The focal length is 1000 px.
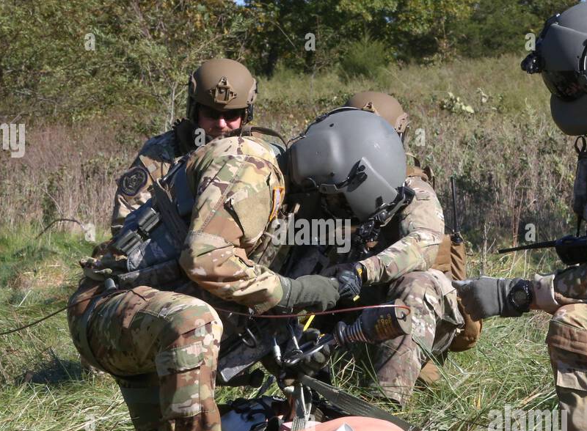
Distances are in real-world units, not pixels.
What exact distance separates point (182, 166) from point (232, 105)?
1131mm

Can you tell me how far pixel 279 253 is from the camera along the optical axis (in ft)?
16.4

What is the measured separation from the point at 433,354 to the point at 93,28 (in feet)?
37.4

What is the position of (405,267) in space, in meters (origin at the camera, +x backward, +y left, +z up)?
(-5.56, -0.62, -0.29)

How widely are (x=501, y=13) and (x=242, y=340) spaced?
26.8 m

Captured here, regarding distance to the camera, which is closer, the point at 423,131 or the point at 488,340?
the point at 488,340

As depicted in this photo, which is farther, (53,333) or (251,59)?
(251,59)

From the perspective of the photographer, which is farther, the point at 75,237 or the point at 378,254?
the point at 75,237

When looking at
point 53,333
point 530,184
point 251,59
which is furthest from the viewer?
point 251,59

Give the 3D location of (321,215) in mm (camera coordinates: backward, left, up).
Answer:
(-5001, -141, -2)

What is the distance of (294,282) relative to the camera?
14.0ft

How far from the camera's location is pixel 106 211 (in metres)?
11.2

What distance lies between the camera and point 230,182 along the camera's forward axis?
4088mm

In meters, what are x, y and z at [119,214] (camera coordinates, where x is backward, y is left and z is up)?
(-5.94, 1.03, 0.01)

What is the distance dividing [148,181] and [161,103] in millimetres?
7072

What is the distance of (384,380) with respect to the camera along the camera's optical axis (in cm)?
550

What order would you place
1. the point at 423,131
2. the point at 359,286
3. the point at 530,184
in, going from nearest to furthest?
the point at 359,286 < the point at 530,184 < the point at 423,131

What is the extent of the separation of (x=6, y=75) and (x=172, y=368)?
1249cm

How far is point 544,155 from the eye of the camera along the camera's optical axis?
10.4 m

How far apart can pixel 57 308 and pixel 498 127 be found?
669cm

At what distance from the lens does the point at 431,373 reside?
226 inches

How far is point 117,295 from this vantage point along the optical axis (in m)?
4.31

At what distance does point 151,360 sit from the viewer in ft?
13.7
